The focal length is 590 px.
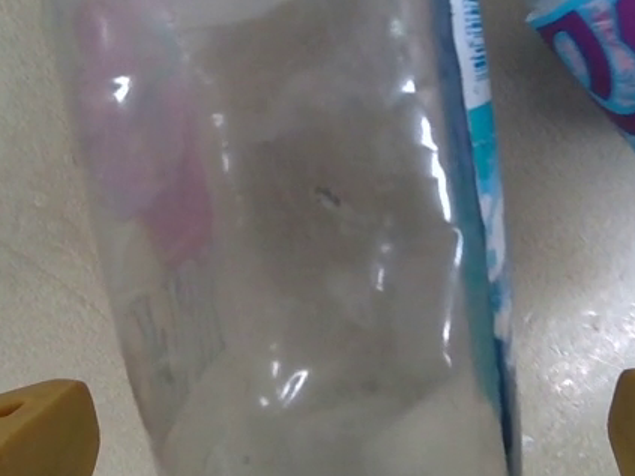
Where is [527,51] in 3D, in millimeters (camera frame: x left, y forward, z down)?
(-40, 106, -35)

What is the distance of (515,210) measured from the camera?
0.379 ft

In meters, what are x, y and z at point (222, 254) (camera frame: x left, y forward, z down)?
(0.020, 0.128, 0.003)

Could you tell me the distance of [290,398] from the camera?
137 mm

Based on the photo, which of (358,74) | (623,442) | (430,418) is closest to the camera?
(623,442)

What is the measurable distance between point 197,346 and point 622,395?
88 millimetres

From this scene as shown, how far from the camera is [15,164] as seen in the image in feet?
0.43

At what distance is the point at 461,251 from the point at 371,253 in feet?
0.06

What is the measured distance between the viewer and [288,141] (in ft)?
0.39

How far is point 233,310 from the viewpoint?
132 millimetres

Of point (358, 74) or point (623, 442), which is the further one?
point (358, 74)

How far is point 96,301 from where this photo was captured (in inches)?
5.51

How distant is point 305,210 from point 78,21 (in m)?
0.06

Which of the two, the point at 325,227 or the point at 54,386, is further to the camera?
the point at 325,227

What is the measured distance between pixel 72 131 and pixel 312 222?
2.19 inches

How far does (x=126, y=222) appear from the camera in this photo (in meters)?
0.13

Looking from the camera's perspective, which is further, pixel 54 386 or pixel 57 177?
pixel 57 177

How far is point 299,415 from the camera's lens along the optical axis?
13.8 cm

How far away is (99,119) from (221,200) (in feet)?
0.10

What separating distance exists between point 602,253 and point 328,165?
5.8 cm

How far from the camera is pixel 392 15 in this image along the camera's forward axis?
10.7 cm

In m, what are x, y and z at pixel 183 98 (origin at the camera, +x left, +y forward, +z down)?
(0.027, 0.119, -0.029)

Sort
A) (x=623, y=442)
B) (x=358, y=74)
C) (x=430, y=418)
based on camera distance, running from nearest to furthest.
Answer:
(x=623, y=442) < (x=358, y=74) < (x=430, y=418)
